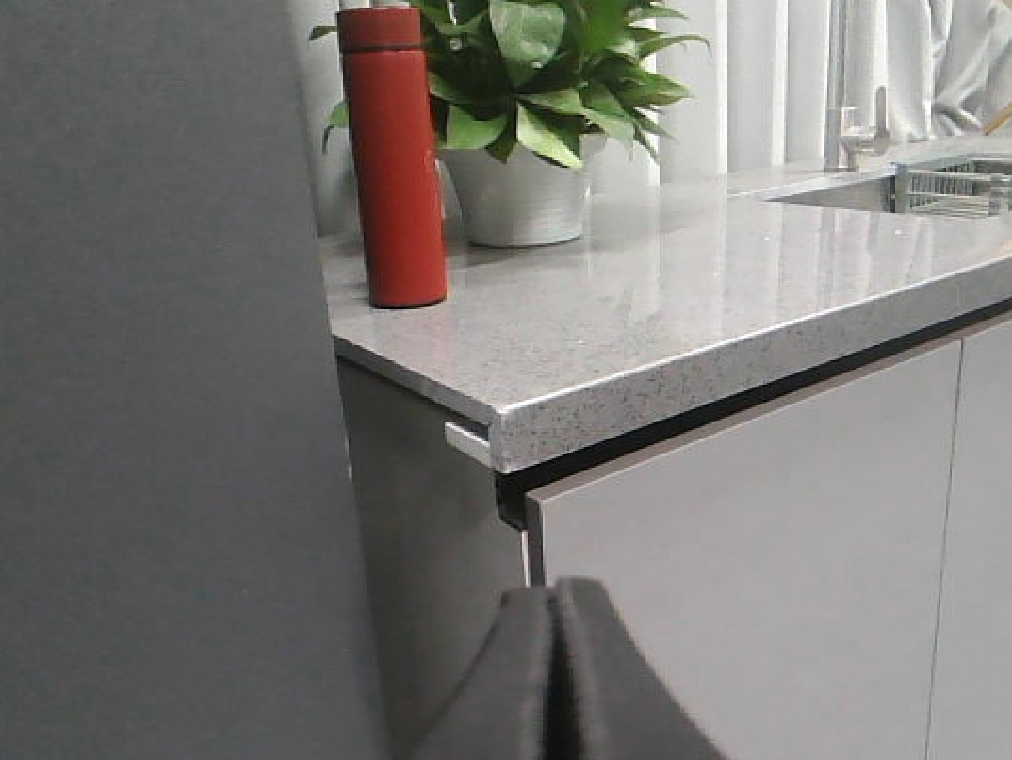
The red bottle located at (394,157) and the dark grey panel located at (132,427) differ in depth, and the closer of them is the dark grey panel.
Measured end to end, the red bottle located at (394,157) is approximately 24.7 centimeters.
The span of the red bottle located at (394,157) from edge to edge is 6.7 centimeters.
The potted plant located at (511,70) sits 92.0 centimeters from the camera.
